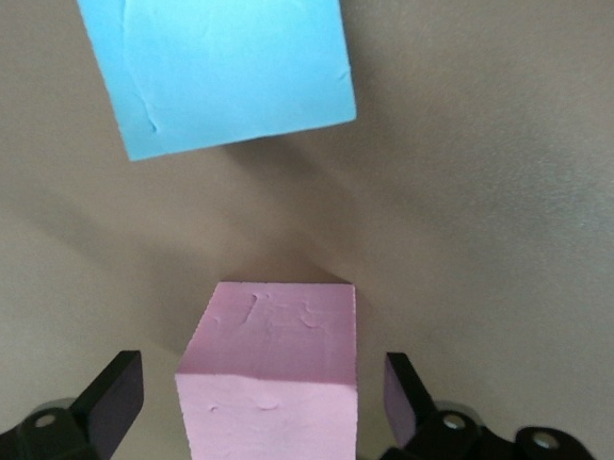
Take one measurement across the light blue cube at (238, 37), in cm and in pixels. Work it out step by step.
True span: about 5.9 cm
Opposite edges: (98, 60), (341, 22)
Span in the image = sqrt((341 - 98)^2 + (60 - 22)^2) = 246 px
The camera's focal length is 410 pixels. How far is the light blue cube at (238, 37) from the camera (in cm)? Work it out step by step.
Depth = focal length * true span / span in the image = 410 * 5.9 / 246 = 9.8 cm
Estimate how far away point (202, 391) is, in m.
0.142
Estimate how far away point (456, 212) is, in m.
0.166
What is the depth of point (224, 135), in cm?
10.4
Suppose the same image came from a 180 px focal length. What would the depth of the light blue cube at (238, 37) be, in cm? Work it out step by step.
Depth = focal length * true span / span in the image = 180 * 5.9 / 246 = 4.3 cm
